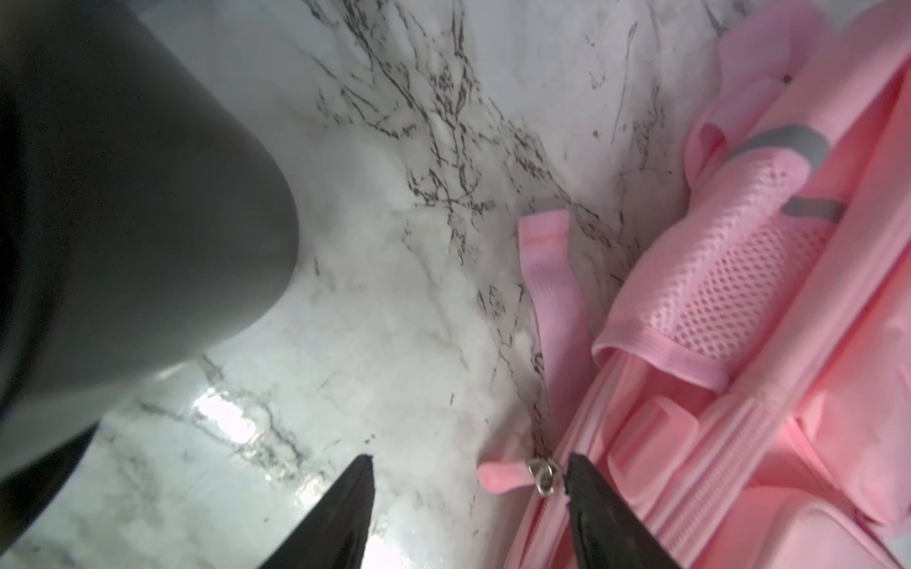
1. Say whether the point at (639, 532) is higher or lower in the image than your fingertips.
lower
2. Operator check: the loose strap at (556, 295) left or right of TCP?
right
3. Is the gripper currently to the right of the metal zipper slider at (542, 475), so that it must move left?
nope
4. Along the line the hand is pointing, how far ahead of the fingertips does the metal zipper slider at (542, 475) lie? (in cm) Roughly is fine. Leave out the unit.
2
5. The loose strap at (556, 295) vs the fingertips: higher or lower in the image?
higher
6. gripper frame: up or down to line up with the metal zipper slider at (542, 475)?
down
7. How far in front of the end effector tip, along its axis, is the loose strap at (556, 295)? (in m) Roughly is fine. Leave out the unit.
0.07
